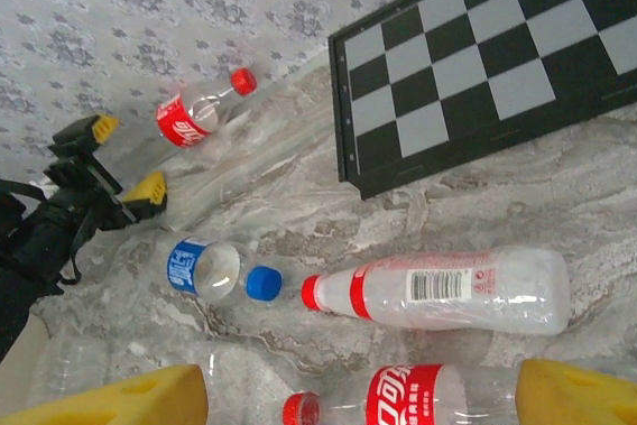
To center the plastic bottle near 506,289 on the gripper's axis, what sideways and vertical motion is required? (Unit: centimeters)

Right 8.6 cm, then down 7.3 cm.

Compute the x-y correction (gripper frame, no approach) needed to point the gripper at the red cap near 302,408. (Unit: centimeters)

Left 4.0 cm, then down 18.8 cm.

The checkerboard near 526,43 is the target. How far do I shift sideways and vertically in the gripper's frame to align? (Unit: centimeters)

Right 13.0 cm, then up 5.1 cm.

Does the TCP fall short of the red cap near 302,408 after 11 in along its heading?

No.

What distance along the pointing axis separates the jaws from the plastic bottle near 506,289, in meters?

0.141 m.

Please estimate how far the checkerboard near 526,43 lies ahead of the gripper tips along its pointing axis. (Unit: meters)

0.288 m.

